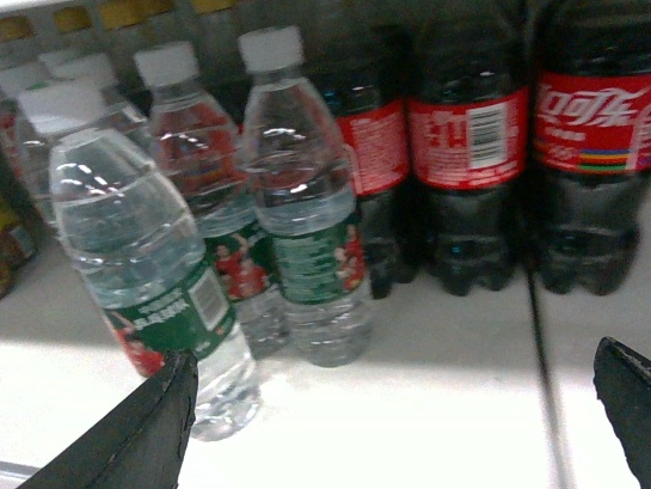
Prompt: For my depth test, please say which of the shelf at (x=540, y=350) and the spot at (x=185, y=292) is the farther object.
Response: The shelf at (x=540, y=350).

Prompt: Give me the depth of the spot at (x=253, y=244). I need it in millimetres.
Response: About 317 millimetres.

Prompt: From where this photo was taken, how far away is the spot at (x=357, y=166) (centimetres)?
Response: About 32.6 centimetres.

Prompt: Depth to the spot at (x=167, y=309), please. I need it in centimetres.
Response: About 24.8 centimetres.

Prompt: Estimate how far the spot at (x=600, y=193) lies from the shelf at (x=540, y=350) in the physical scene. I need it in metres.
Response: About 0.114 metres.

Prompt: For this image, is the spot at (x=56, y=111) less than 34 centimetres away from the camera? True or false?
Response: True.

